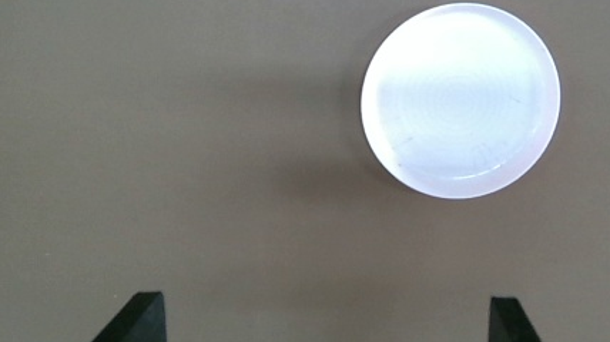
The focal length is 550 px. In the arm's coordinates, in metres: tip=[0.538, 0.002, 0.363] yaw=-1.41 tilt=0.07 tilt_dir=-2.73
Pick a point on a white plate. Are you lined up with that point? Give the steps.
White plate: pixel (461, 100)
Where the gripper would land: (345, 100)
Error right in the image ≈ 0.108 m
Error up in the image ≈ -0.002 m
Image right, in the arm's axes = (cos(yaw), sin(yaw)) = (cos(-1.41), sin(-1.41)) = (0.160, -0.987)
Image up, in the arm's axes = (-sin(yaw), cos(yaw)) = (0.987, 0.160)
Move = error right × image right + error up × image up = 0.108 × (0.160, -0.987) + (-0.002) × (0.987, 0.160) = (0.015, -0.107) m
Target = tip + move = (0.538, 0.002) + (0.015, -0.107) = (0.553, -0.105) m
Distance to move = √(0.015² + (-0.107)²) = 0.108 m
Lined up (within 0.02 m)? 0.108 ≥ 0.02, so no
